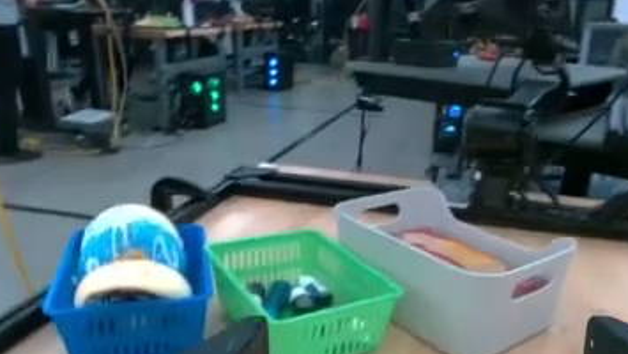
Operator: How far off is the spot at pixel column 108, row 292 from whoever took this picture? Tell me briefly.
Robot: I'd say 0.41 metres.
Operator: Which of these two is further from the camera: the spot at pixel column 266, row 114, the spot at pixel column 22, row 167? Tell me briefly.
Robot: It would be the spot at pixel column 266, row 114.
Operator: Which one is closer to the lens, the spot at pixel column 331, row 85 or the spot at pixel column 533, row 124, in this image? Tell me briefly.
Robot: It's the spot at pixel column 533, row 124.
